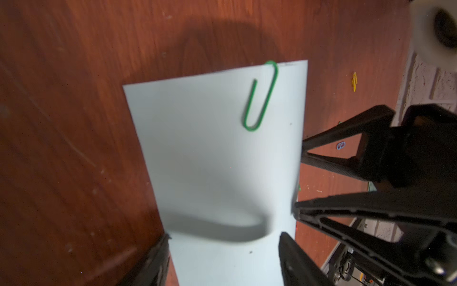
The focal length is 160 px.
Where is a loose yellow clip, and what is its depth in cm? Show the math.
Location: (355, 81)
Edge pixels: (353, 72), (355, 91)
Size in pixels = sqrt((355 - 353)**2 + (91 - 72)**2) = 19 px
Actual size ~ 2.5 cm
Depth = focal length * actual size / size in pixels = 160 * 2.5 / 19 = 21.1 cm
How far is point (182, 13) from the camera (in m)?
0.078
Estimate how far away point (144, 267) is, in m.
0.067
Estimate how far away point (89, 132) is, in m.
0.065
